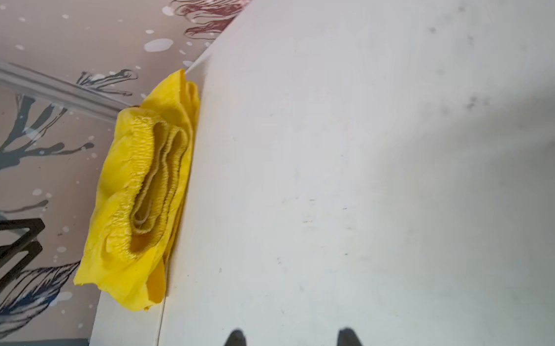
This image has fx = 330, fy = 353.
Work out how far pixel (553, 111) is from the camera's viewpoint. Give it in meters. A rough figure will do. 0.14 m.
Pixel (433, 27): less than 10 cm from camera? No.
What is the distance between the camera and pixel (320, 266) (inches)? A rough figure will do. 9 in.
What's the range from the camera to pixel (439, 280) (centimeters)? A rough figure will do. 16 cm.
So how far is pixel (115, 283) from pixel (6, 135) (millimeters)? 437 mm.
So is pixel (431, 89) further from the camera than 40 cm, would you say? No.
